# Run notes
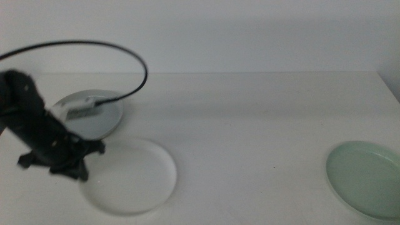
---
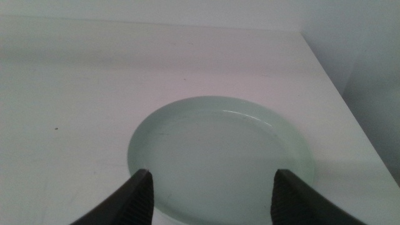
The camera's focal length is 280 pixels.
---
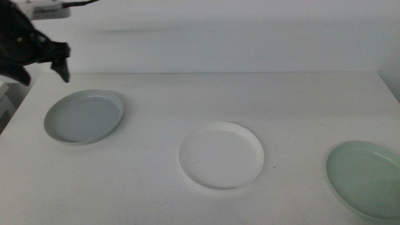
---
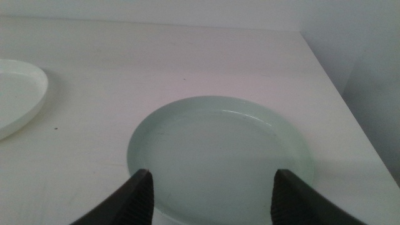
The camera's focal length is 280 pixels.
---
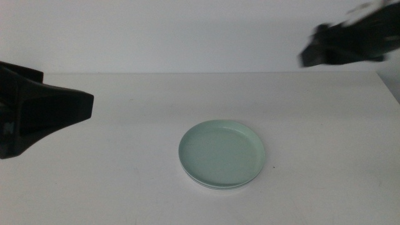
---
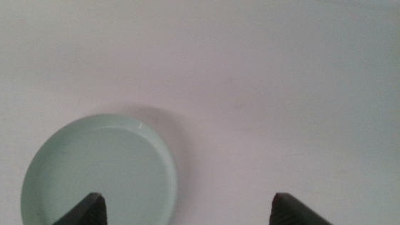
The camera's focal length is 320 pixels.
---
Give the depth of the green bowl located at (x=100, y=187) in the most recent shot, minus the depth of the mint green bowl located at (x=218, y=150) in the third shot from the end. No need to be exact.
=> 10 centimetres
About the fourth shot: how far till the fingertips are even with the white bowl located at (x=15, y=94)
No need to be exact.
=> about 26 centimetres
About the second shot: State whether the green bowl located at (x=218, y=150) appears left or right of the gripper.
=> right
